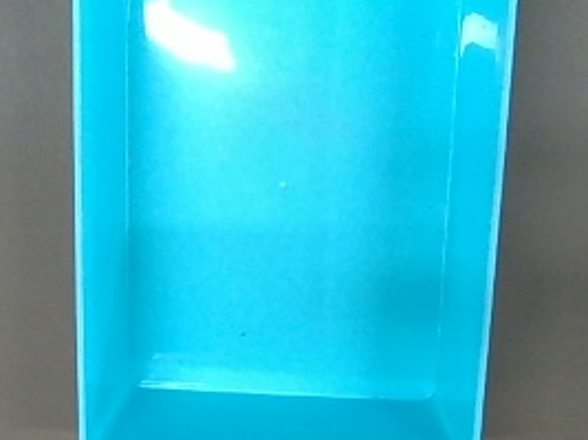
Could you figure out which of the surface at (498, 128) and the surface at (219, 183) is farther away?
The surface at (219, 183)
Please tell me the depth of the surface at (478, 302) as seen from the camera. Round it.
20 inches
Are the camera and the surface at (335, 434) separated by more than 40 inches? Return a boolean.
False
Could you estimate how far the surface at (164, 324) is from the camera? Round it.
24 inches
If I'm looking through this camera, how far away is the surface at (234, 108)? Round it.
23 inches
